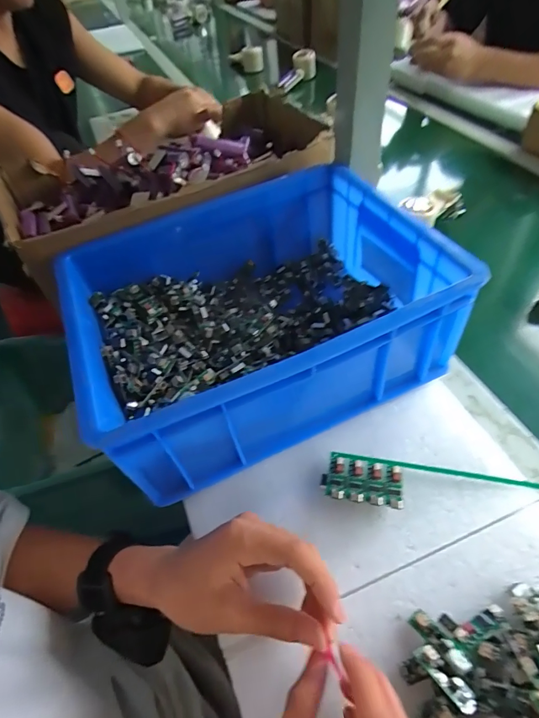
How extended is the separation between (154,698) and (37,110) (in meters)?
0.981

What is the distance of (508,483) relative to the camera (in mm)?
339

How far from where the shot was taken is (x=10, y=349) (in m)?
1.075

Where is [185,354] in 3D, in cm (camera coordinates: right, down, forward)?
(-8.2, -0.4, 39.6)

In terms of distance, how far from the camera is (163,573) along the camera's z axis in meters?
0.284

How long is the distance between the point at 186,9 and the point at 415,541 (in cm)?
210.7

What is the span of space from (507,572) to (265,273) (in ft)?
1.320

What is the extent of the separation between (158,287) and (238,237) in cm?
11.2

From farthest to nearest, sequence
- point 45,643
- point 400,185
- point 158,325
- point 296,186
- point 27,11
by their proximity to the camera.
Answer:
point 400,185, point 27,11, point 296,186, point 158,325, point 45,643

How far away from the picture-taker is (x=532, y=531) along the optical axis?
0.315 meters

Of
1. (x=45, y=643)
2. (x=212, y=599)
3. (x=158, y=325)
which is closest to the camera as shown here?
(x=212, y=599)

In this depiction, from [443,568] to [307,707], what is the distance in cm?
14.0

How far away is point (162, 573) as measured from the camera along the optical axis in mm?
284

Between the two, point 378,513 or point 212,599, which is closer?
point 212,599

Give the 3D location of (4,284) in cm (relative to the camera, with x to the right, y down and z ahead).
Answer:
(-70.8, -19.8, 108.2)

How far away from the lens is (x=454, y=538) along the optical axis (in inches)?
12.57

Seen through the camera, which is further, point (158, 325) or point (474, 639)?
point (158, 325)

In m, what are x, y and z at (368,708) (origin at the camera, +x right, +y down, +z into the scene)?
(0.051, 0.180, 0.208)

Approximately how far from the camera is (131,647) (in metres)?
0.321

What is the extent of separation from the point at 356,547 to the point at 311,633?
87mm

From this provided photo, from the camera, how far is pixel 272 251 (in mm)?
521

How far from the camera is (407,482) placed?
34.3 centimetres

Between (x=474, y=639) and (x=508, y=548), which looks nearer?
(x=474, y=639)
